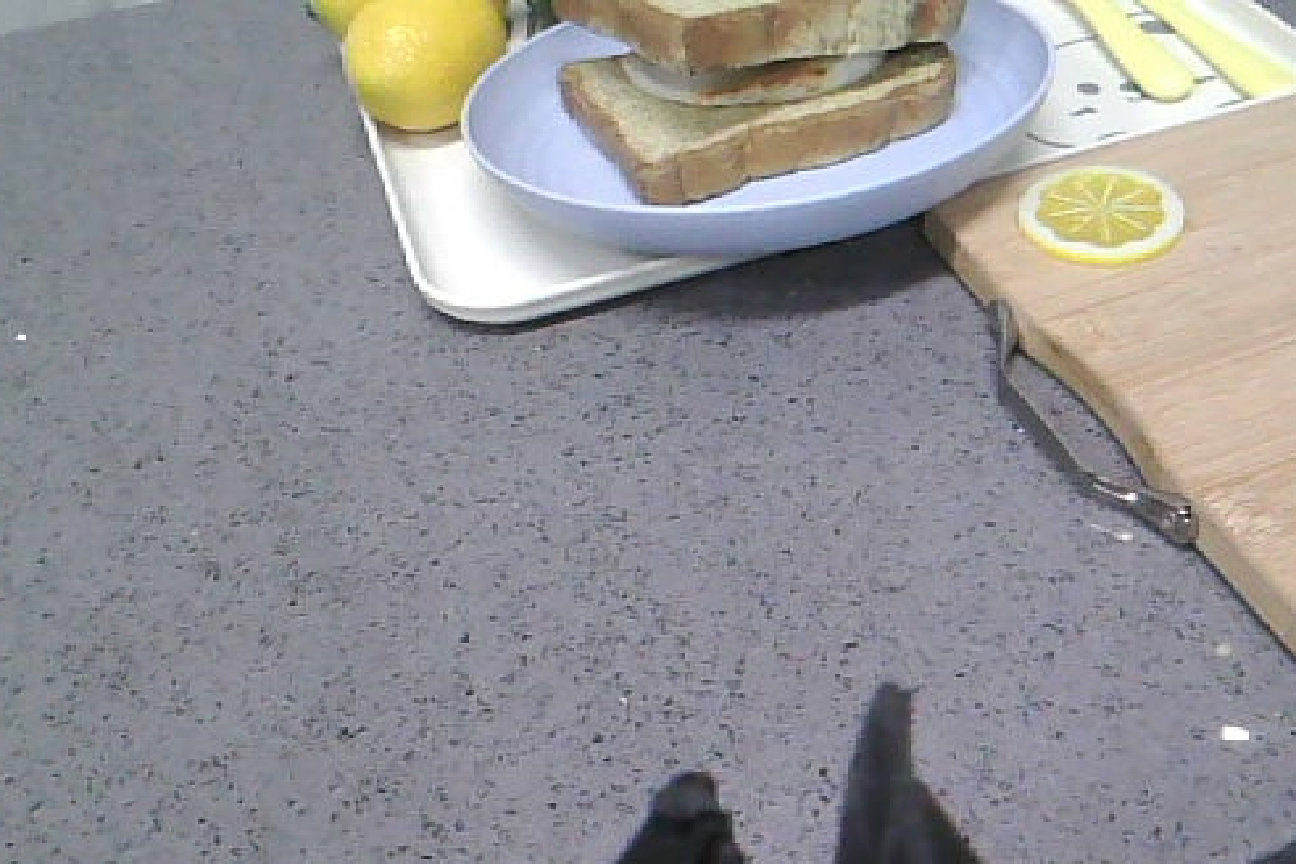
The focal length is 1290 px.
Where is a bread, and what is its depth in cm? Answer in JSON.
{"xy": [680, 156], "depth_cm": 46.2}
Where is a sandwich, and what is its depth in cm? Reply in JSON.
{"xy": [728, 93], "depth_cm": 47.9}
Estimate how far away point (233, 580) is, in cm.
38.7
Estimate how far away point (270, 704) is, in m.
0.36
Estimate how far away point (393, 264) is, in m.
0.49
